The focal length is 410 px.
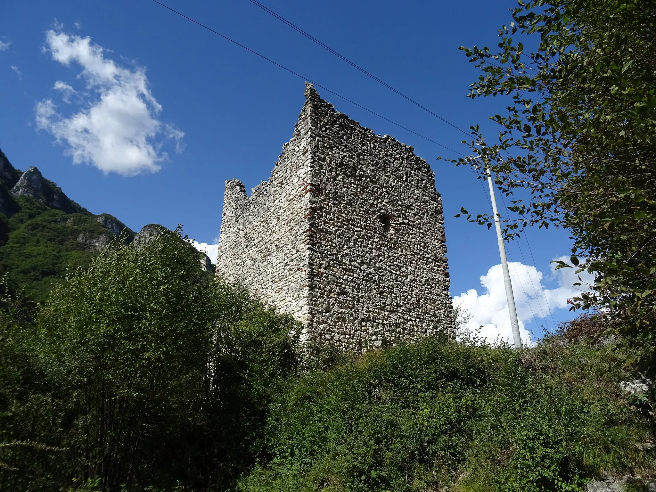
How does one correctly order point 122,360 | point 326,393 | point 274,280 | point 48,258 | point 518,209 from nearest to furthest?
point 518,209
point 122,360
point 326,393
point 274,280
point 48,258

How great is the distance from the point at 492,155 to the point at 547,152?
67cm

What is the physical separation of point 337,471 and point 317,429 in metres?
1.09

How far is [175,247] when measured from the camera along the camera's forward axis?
9781 millimetres

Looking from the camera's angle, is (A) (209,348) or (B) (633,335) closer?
(B) (633,335)

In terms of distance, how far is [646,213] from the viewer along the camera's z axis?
3.71 metres

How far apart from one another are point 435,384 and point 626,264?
4177 millimetres

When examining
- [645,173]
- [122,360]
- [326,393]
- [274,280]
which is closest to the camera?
[645,173]

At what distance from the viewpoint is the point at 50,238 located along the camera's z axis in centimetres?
3334

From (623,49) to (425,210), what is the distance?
8844mm

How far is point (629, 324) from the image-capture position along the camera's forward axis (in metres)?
4.52

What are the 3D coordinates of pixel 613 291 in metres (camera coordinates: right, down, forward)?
(2.96, 0.47, 4.29)

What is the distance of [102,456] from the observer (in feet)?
21.9

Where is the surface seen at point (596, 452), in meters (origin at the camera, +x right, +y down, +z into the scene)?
(3.37, 2.58, 5.20)

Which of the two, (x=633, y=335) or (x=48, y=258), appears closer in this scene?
(x=633, y=335)

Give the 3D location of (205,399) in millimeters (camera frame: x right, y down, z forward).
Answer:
(-2676, 3361, 9062)

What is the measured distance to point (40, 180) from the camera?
48.0 meters

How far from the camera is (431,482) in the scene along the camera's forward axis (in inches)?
230

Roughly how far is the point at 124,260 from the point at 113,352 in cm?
209

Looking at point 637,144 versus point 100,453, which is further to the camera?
point 100,453

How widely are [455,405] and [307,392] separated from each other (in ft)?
9.18

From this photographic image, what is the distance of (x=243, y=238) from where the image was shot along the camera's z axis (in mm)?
14016

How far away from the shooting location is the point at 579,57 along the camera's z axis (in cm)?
526
